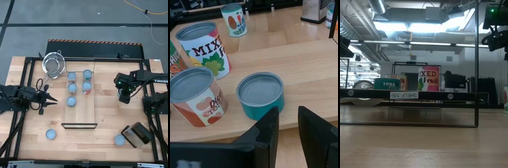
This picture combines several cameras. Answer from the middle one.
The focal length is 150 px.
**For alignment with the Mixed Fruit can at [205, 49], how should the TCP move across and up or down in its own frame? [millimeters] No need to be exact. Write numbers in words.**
Left one hundred eighteen millimetres; up twenty-nine millimetres.

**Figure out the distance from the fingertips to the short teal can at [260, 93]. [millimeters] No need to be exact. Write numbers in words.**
One hundred one millimetres.

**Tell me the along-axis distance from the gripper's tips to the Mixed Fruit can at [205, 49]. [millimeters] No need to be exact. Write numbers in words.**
One hundred forty-four millimetres.

